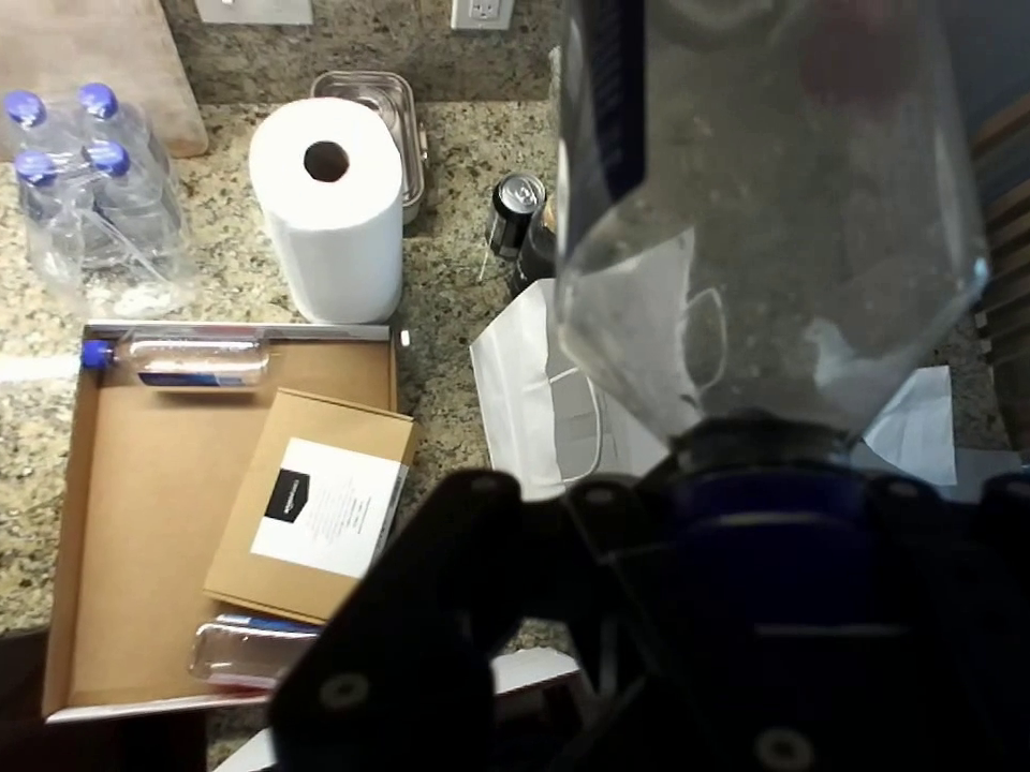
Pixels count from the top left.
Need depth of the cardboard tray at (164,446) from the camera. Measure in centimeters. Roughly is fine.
87 cm.
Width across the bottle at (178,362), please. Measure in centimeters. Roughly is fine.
6 cm.
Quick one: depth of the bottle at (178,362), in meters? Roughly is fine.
0.86 m.
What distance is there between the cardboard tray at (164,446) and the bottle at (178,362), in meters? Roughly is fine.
0.10 m.
